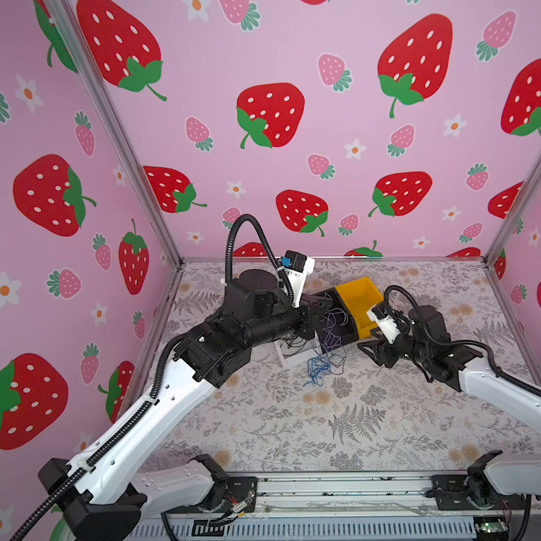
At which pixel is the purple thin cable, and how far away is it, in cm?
(319, 318), 61.6 cm
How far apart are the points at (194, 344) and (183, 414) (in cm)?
9.2
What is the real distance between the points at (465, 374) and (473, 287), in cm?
66.1
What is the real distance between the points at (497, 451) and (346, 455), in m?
0.335
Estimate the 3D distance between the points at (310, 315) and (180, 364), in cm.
21.1
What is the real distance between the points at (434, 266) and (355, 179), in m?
0.454
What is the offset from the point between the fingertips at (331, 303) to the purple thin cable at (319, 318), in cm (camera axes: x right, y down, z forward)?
-2.2, 2.8, -2.9
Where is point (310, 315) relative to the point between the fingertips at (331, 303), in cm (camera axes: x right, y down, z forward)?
-3.8, 1.7, -9.8
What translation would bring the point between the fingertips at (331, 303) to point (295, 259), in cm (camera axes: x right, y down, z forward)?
-6.3, -7.6, -9.9
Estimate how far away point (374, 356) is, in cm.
76.0
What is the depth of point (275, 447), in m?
0.825
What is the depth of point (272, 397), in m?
0.904
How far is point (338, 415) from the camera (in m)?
0.873
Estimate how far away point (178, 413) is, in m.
0.438
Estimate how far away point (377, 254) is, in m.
1.263
